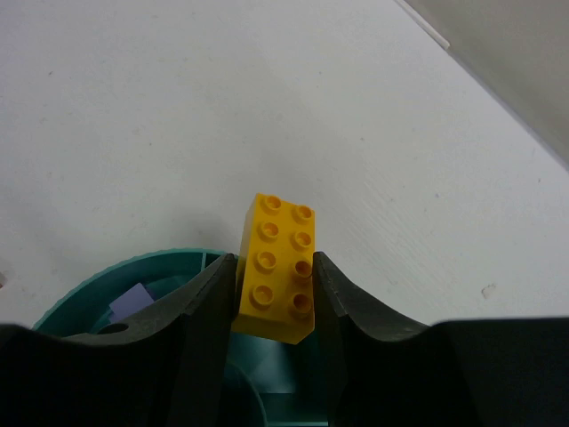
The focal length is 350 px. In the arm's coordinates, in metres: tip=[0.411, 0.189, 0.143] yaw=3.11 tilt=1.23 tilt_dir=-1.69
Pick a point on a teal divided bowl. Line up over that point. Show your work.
Teal divided bowl: at (273, 380)
Where the gripper would land: (274, 261)
Offset right in the picture ≈ 0.023 m
Offset up in the picture ≈ -0.056 m
Picture right, in the arm's axes = (cos(yaw), sin(yaw)) = (cos(3.11), sin(3.11)) = (-1.000, 0.032)
Picture up, in the arm's axes = (-sin(yaw), cos(yaw)) = (-0.032, -1.000)
Move = offset right × picture right + offset up × picture up = 0.023 × (-1.000, 0.032) + (-0.056) × (-0.032, -1.000) = (-0.021, 0.057) m
Goal = tip + move = (0.411, 0.189) + (-0.021, 0.057) = (0.390, 0.246) m
Distance to move = √((-0.021)² + 0.057²) = 0.061 m
Lined up before the move (within 0.02 m)? 0.061 ≥ 0.02, so no
